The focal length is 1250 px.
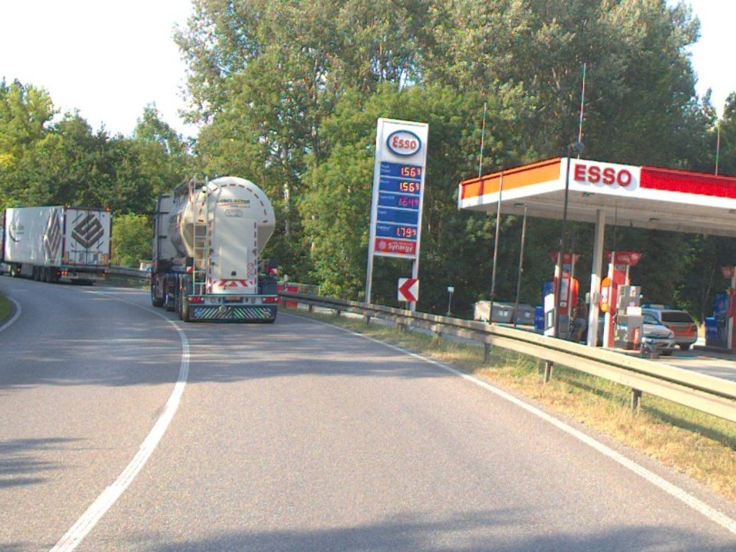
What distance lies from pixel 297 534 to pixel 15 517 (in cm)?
179

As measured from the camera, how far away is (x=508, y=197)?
42.1 meters

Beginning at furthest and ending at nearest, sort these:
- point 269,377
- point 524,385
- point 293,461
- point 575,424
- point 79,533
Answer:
1. point 269,377
2. point 524,385
3. point 575,424
4. point 293,461
5. point 79,533

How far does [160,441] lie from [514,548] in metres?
5.02

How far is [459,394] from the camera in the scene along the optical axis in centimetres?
1586

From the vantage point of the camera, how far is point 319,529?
748cm

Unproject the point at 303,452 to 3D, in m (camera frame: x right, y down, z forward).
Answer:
(-0.55, 1.44, 10.66)

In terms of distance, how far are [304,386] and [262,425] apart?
13.2 feet

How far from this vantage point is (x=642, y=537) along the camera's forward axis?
7290 millimetres

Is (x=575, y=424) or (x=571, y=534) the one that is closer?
(x=571, y=534)

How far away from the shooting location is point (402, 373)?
18.9 meters

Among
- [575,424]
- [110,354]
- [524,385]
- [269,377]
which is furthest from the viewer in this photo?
[110,354]

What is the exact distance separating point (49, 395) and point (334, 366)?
6.00 meters

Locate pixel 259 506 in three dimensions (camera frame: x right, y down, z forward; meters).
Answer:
(-0.71, 1.43, 8.17)

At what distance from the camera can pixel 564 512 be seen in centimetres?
809

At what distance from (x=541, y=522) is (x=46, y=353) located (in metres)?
15.9

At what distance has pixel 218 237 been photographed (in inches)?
1306

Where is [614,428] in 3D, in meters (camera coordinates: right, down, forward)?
(2.42, 1.43, 12.20)

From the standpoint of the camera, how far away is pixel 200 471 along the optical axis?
31.6 feet

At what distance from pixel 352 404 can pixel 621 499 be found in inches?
249

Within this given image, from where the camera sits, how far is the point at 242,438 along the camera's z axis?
1156 cm

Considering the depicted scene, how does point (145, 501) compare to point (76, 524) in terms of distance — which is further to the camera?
point (145, 501)

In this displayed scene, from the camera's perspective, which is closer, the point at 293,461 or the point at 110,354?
the point at 293,461
